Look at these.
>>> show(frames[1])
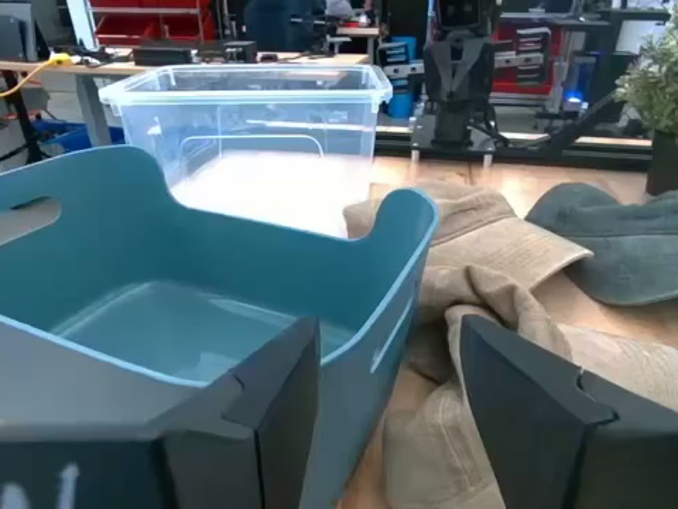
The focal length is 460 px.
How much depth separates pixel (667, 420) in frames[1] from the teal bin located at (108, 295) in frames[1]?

About 12 inches.

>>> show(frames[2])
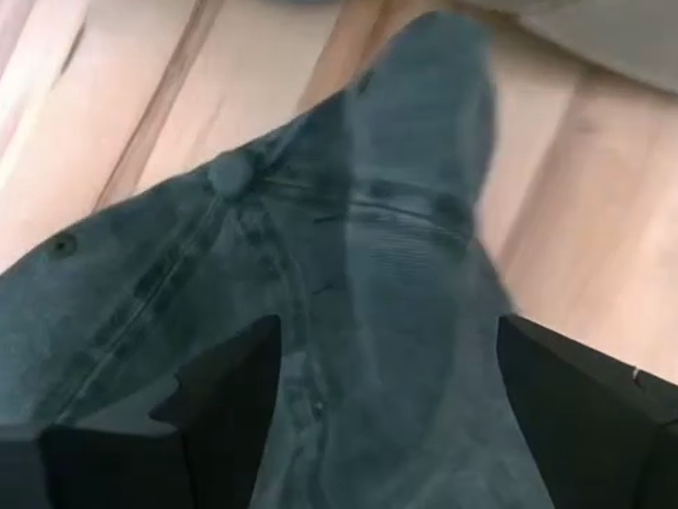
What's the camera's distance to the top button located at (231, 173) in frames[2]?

About 6 inches.

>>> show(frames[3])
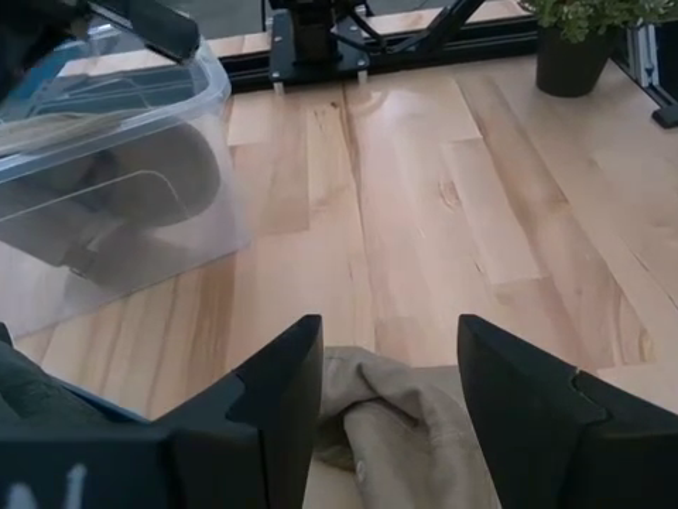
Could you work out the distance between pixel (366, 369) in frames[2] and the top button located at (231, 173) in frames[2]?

About 3 inches.

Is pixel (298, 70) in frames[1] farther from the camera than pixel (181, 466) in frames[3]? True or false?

True.

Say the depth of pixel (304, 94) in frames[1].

About 15 inches.

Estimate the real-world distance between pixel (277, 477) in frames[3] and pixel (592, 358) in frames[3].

About 12 inches.

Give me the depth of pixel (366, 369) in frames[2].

About 6 inches.

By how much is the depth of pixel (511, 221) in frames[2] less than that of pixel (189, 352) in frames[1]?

6 inches.

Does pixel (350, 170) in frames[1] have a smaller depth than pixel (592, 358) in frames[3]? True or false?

False.

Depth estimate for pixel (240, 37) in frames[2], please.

About 7 inches.

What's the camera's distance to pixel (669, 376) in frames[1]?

About 9 inches.

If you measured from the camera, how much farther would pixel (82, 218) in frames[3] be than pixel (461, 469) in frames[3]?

About 5 inches.

